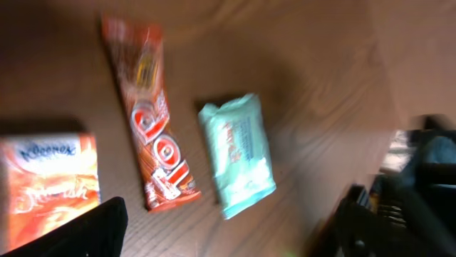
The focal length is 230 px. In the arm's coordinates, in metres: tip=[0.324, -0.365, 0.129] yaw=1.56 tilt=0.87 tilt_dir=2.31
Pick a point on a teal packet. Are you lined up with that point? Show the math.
Teal packet: pixel (231, 122)
Where the gripper would land if lowered straight down: (126, 179)
Error right in the image ≈ 0.100 m
Error up in the image ≈ 0.054 m
Image right, in the arm's axes = (cos(yaw), sin(yaw)) = (cos(1.56), sin(1.56)) = (0.011, 1.000)
Image up, in the arm's axes = (-sin(yaw), cos(yaw)) = (-1.000, 0.011)
Move = error right × image right + error up × image up = 0.100 × (0.011, 1.000) + 0.054 × (-1.000, 0.011) = (-0.053, 0.101) m
Target = tip + move = (0.324, -0.365) + (-0.053, 0.101) = (0.271, -0.264) m
Distance to move = √((-0.053)² + 0.101²) = 0.114 m
Lined up (within 0.02 m)? 0.114 ≥ 0.02, so no
